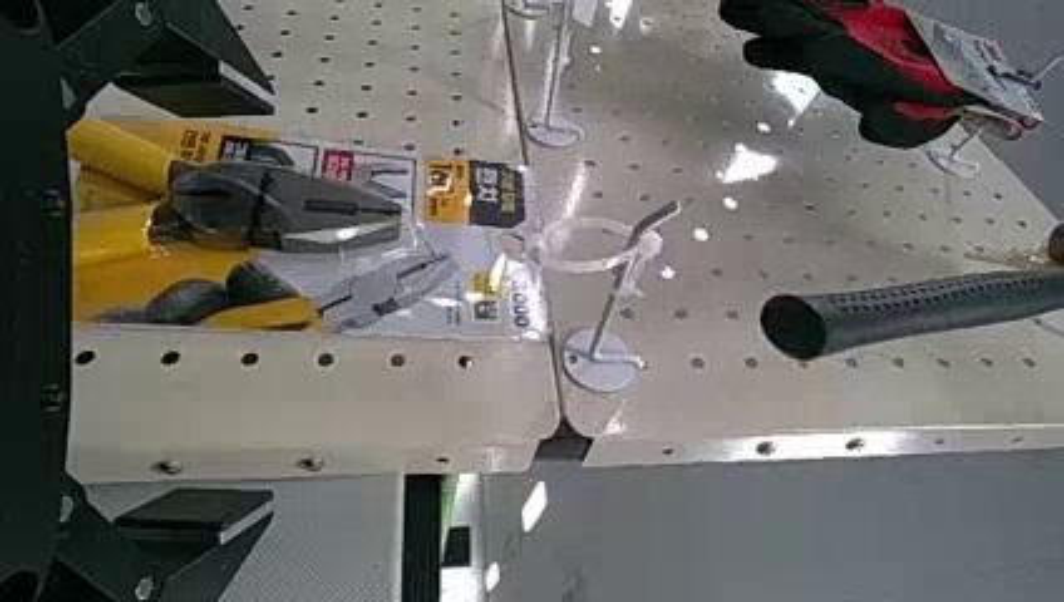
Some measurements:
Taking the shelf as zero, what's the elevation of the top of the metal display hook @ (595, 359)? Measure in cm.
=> 8.7
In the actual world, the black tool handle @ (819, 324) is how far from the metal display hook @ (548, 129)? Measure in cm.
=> 24.3
